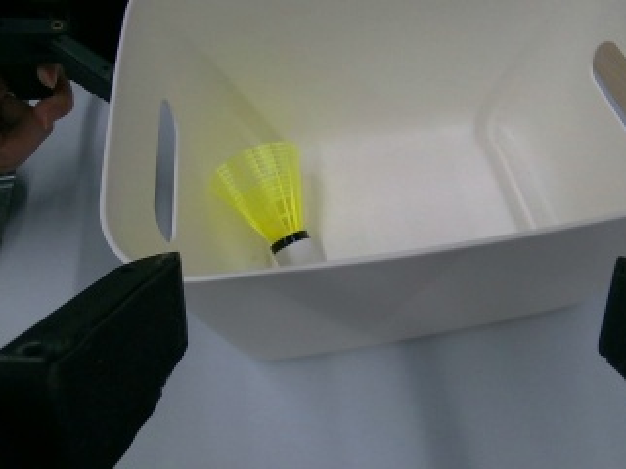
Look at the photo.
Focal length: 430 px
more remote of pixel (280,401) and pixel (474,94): pixel (474,94)
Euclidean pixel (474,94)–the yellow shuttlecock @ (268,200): 178 millimetres
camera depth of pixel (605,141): 237 millimetres
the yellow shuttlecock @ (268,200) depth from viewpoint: 277 millimetres
